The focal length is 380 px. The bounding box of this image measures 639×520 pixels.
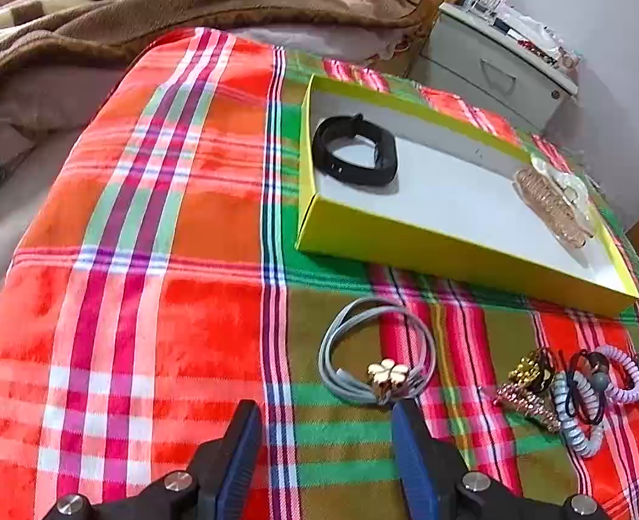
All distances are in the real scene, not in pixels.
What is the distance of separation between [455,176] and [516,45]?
758 millimetres

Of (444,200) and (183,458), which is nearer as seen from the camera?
(183,458)

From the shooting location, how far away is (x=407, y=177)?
0.820ft

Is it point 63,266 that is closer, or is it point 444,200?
point 63,266

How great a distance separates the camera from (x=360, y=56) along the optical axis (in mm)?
652

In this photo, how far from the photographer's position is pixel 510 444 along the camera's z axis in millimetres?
145

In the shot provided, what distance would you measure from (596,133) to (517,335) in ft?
4.462

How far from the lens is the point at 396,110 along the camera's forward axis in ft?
0.899

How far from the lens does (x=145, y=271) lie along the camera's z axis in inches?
5.73

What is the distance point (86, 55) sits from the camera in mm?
287

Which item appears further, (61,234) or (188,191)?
(188,191)

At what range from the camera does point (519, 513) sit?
58mm

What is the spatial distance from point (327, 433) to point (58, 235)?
0.146 metres

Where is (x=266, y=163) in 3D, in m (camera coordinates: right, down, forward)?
(-0.031, -0.057, 0.216)

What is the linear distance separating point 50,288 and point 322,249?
126 mm

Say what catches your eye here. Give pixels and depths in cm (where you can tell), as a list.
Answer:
- glossy gold metal flower (391, 373): 13.9 cm
- plaid cloth (185, 320): 13.8 cm
- shallow yellow-green cardboard tray (441, 250): 17.8 cm
- black wristband (356, 155)

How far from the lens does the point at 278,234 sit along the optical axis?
0.603 feet

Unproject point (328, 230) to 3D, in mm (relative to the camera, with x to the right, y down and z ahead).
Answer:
(4, -13, 170)
